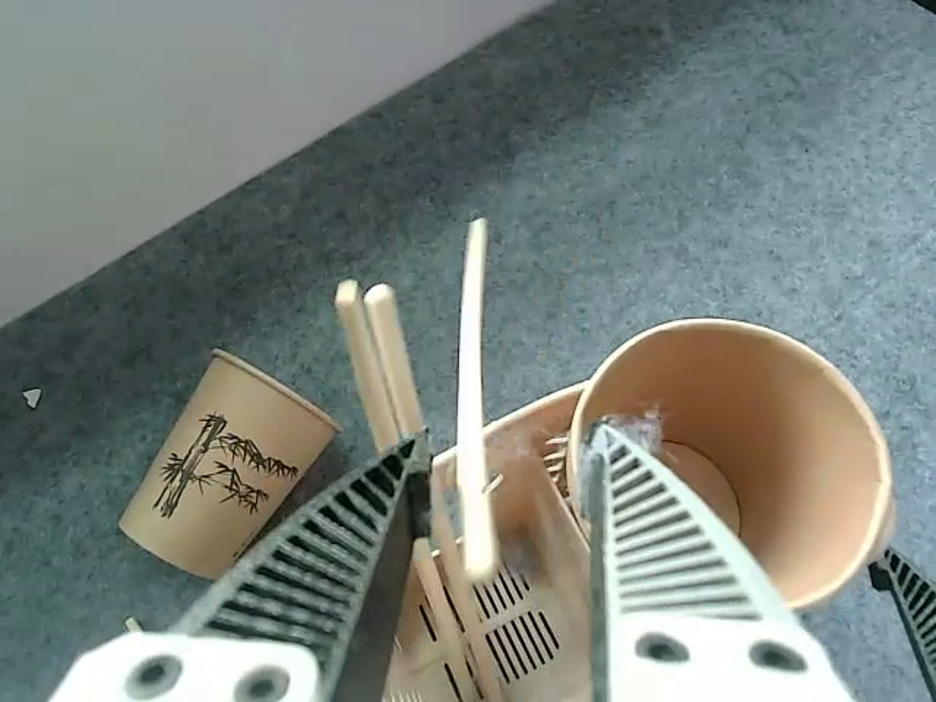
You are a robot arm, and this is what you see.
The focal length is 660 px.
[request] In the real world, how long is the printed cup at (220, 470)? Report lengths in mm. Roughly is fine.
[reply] Around 90 mm long.
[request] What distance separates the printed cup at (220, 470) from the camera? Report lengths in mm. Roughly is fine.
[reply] Maybe 296 mm.
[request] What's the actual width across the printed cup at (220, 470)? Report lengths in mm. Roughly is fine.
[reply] 59 mm, roughly.
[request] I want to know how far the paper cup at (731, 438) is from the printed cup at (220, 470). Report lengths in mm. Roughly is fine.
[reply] Somewhere around 214 mm.
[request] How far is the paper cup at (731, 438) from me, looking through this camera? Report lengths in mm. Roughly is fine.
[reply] Roughly 215 mm from the viewpoint.
